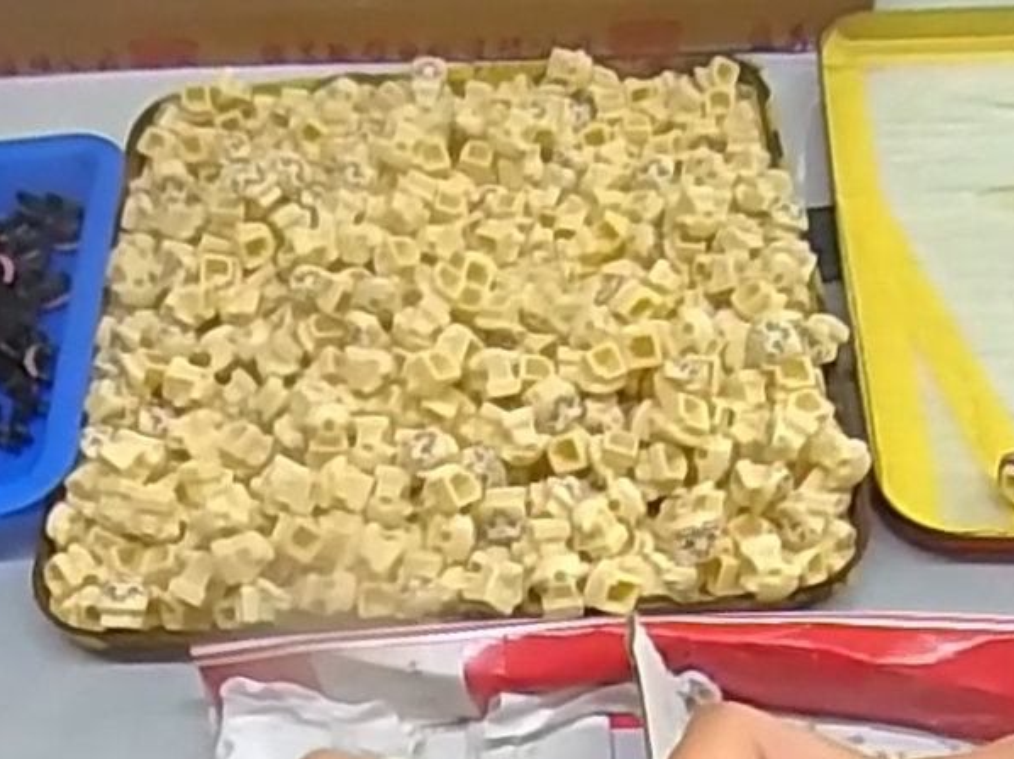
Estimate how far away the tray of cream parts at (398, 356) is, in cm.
40.5
